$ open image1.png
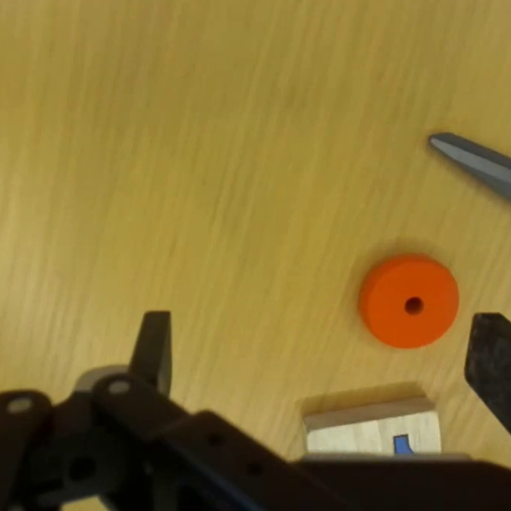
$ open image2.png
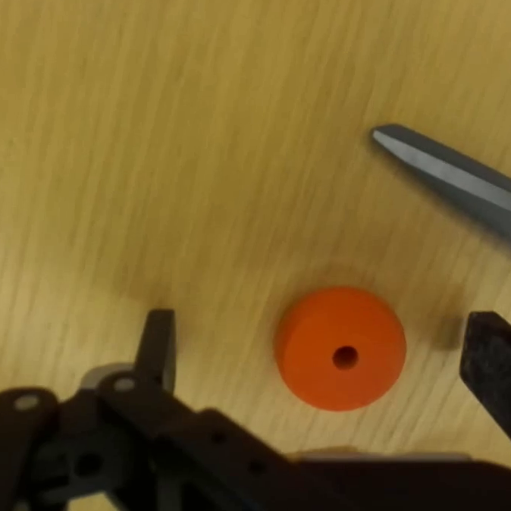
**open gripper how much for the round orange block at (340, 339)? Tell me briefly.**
Roughly 3.6 cm.

